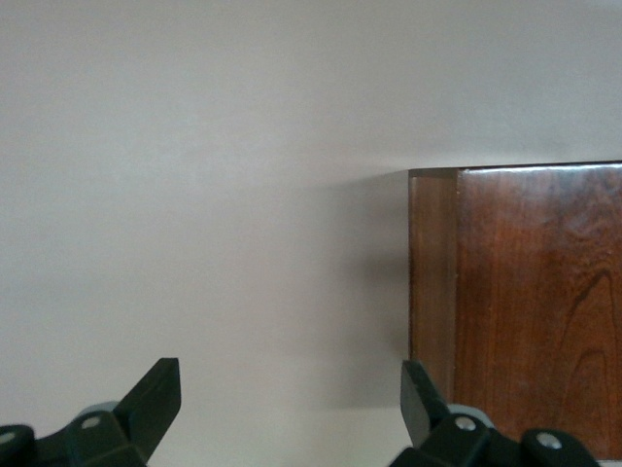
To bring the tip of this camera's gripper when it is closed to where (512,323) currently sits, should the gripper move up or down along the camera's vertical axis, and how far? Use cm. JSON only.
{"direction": "down", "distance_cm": 3.1}

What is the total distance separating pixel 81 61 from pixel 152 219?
0.261m

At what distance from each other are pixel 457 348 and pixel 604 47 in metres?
0.518

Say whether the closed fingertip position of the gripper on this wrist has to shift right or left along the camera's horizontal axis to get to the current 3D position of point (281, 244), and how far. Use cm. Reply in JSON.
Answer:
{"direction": "left", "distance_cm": 4.3}

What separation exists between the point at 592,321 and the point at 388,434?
15.97 inches

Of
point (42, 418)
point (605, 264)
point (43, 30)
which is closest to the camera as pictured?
point (605, 264)

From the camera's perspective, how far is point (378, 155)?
23.33 inches

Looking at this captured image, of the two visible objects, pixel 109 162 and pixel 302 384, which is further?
pixel 302 384

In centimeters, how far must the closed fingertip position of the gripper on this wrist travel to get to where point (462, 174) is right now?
30.4

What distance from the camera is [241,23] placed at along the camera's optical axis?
1.851ft

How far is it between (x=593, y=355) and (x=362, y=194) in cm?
36.0

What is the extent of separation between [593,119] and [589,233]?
29.9 cm

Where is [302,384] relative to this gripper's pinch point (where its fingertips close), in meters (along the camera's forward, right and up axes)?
(0.490, -0.009, -0.194)

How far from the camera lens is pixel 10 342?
64.7cm

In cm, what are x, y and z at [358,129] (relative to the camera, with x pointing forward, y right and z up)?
(58.7, 6.9, 16.8)

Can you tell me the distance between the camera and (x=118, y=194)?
1.987 feet

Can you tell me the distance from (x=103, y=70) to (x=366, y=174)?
0.439 meters

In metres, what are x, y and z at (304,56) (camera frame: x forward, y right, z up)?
(0.571, -0.014, 0.275)

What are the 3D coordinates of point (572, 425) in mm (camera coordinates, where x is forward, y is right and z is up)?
(426, 295, -214)

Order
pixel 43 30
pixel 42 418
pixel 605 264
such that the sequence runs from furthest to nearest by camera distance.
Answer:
pixel 42 418 → pixel 43 30 → pixel 605 264

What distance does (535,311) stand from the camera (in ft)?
1.331

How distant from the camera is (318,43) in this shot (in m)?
0.568

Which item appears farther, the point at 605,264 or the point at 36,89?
the point at 36,89

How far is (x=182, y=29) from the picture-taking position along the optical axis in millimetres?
566

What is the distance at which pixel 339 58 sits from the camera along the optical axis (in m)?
0.571

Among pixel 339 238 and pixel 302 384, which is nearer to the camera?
pixel 339 238

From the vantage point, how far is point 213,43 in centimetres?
56.9
